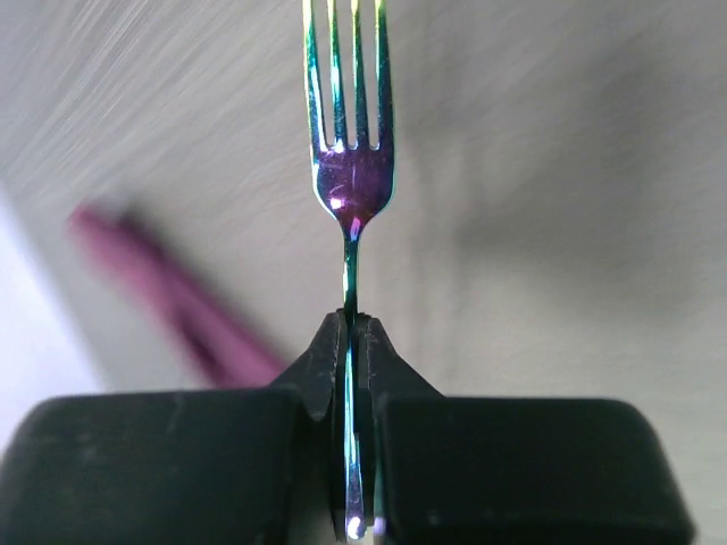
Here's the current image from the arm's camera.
Compute the depth of the spot at (209, 106) in camera coordinates. It's roughly 0.212m from the lens.
How much distance lies between the spot at (299, 228) and the spot at (393, 48), point to point? Straight line: 0.095m.
Compared to the spot at (428, 517), how much farther from the lens is the spot at (399, 160)? It's 0.131m farther away.
What distance separates the spot at (624, 186) from the camera? I'd estimate 0.119m.
Can you tell how far the spot at (578, 108) is from the camera? 0.117m from the camera.
What is the depth value of the spot at (393, 48)? 0.142m, roughly.
How much distance separates the camera from the spot at (299, 228)? Close to 0.210m.
